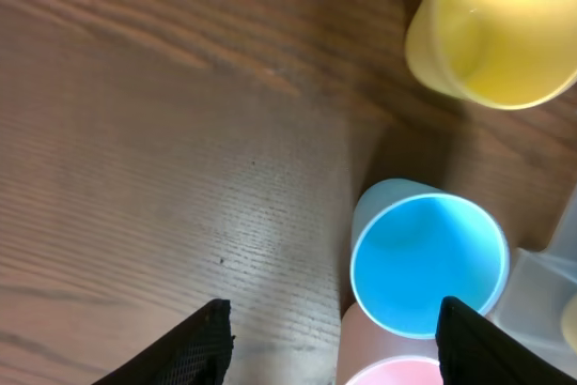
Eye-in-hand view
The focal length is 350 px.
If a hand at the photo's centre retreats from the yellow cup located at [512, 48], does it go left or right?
Left
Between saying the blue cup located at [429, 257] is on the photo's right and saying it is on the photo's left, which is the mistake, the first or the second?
The second
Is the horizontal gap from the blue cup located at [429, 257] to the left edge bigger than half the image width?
Yes
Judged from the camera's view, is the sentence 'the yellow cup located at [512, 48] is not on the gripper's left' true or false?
True
